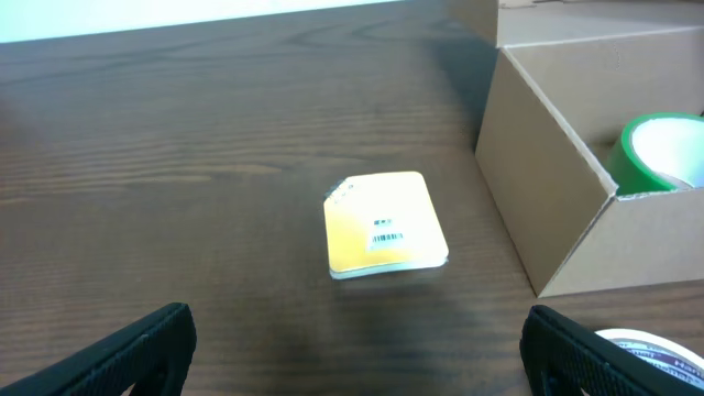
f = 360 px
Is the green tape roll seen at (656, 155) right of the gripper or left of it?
right
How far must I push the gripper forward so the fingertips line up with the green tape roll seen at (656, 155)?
~18.7 centimeters
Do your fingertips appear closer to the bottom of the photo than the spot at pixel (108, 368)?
no
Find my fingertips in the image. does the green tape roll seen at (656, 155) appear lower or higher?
higher
